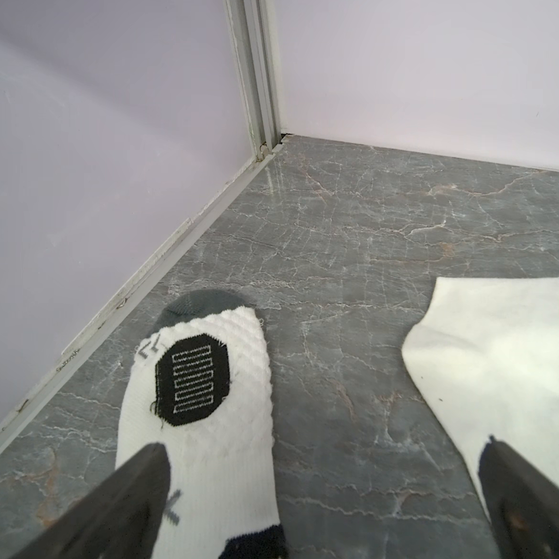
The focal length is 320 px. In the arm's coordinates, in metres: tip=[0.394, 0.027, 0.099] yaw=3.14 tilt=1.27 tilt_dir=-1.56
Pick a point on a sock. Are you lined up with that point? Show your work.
Sock: at (197, 402)
Spot straight below the gripper: (323, 528)
Offset right in the image ≈ -0.073 m
Offset up in the image ≈ 0.056 m
Image right, in the arm's axes = (cos(yaw), sin(yaw)) = (cos(3.14), sin(3.14)) = (-1.000, 0.002)
Image up, in the arm's axes = (-sin(yaw), cos(yaw)) = (-0.002, -1.000)
Move = offset right × image right + offset up × image up = -0.073 × (-1.000, 0.002) + 0.056 × (-0.002, -1.000) = (0.073, -0.056) m
Goal = tip + move = (0.394, 0.027) + (0.073, -0.056) = (0.467, -0.029) m
Length of the move = √(0.073² + (-0.056)²) = 0.092 m
Lined up (within 0.02 m)? 0.092 ≥ 0.02, so no
